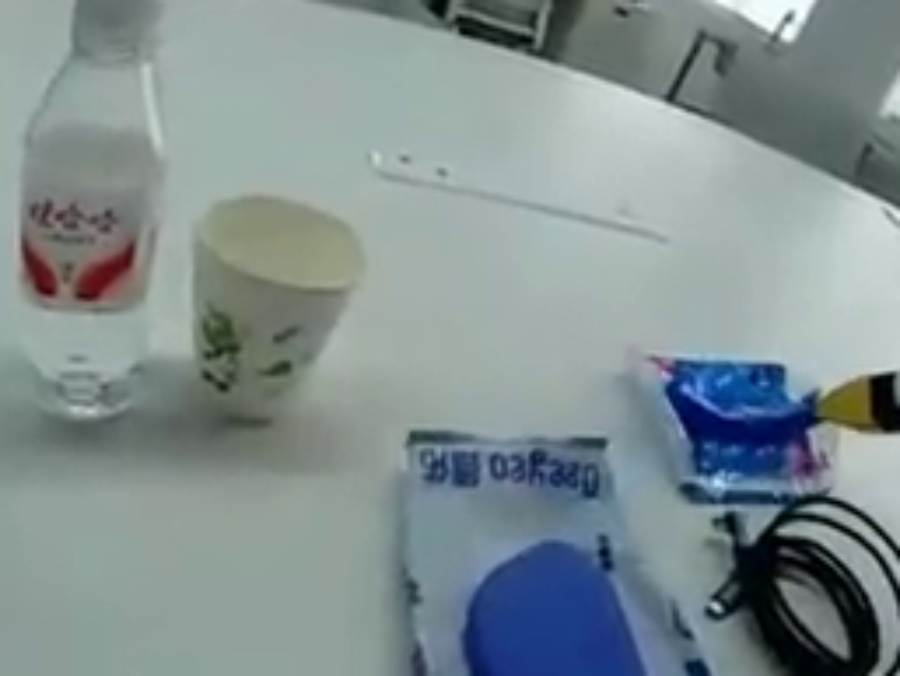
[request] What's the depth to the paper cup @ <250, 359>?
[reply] 29.0 centimeters
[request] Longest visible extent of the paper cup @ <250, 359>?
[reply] 9.2 centimeters
